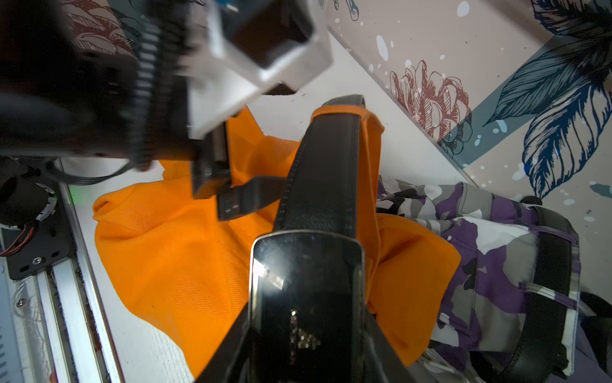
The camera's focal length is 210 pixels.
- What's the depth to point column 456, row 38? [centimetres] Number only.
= 46
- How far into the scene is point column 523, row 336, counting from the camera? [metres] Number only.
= 0.28
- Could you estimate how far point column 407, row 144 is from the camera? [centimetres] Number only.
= 53
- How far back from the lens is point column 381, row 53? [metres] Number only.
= 0.61
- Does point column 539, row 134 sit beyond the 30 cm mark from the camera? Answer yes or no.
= Yes
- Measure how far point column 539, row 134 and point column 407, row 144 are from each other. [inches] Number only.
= 9
